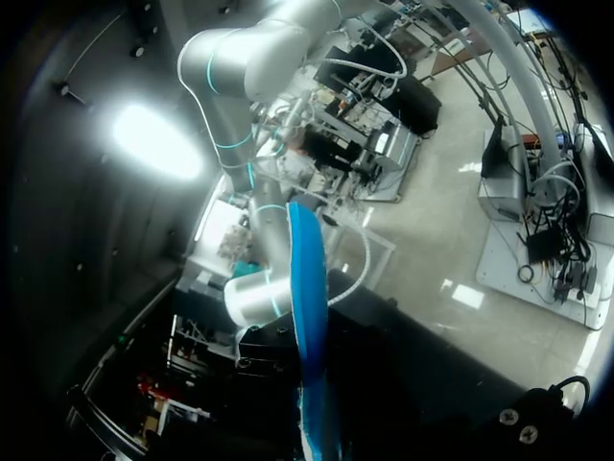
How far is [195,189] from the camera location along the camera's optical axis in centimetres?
508.5

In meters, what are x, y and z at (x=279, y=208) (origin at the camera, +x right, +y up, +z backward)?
(-0.071, 0.060, -0.431)

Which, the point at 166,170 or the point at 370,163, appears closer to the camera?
the point at 370,163

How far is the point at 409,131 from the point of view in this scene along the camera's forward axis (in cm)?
158.1

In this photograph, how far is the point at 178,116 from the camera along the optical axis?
8.141ft

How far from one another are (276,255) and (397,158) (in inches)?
63.63

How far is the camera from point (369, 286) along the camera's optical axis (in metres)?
1.535

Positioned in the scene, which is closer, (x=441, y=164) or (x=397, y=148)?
(x=441, y=164)

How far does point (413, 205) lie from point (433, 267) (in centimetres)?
59.7

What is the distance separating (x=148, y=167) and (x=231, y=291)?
12.335ft

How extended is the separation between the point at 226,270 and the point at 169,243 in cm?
206.4

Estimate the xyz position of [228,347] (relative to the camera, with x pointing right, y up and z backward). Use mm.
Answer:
(-1821, -2395, -3658)

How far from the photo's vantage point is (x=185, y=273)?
5536 mm

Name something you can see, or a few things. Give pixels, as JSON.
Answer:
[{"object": "insole", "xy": [304, 289]}]

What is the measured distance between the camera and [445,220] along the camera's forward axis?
1113 mm

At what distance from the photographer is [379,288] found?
1.479 metres

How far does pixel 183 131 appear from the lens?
2924 mm

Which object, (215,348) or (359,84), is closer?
(359,84)
